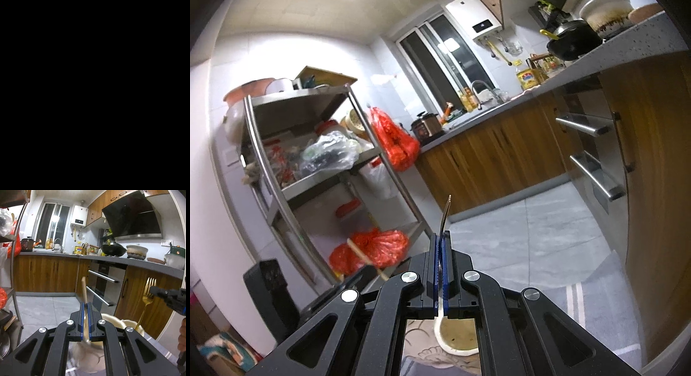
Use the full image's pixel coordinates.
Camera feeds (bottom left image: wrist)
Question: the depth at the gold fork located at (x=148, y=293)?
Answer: approximately 16.0 cm

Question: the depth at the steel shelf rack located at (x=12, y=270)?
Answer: approximately 47.2 cm

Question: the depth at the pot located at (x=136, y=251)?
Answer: approximately 73.9 cm

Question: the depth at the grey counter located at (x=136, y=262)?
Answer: approximately 50.5 cm

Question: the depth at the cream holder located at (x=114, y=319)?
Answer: approximately 15.3 cm

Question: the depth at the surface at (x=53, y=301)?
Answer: approximately 135.1 cm

